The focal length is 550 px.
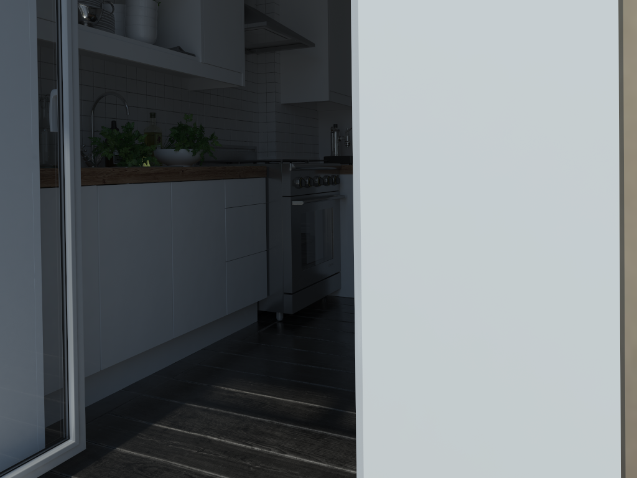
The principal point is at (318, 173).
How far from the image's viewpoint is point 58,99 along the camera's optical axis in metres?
10.8

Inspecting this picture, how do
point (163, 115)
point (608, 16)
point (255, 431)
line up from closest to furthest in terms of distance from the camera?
point (608, 16) → point (255, 431) → point (163, 115)

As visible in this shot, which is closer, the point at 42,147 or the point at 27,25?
the point at 42,147

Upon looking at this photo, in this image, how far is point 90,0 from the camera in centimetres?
227

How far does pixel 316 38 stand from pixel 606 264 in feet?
11.9

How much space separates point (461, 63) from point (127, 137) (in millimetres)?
2090

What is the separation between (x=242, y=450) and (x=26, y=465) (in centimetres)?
60

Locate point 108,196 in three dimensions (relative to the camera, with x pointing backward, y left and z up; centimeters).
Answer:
(-202, 78, -9)

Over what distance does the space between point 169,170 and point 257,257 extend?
87 cm

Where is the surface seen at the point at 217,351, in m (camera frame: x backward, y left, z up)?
(-2.60, 0.48, -0.84)

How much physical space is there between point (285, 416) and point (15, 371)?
1004cm

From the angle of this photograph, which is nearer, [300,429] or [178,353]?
[300,429]

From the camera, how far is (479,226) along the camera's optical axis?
0.41 m

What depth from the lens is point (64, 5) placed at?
1.55m

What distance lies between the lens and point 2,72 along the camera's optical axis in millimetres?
10950

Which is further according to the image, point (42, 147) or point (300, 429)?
point (42, 147)

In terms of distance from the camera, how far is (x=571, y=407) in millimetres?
385

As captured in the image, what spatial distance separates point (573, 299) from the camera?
38 centimetres

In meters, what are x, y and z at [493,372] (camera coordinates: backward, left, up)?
(-0.41, -0.13, -0.15)

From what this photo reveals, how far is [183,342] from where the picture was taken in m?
2.52

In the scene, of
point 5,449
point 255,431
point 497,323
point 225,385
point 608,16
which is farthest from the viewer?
point 5,449

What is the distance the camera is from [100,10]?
7.11 feet

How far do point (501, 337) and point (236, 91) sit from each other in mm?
3445
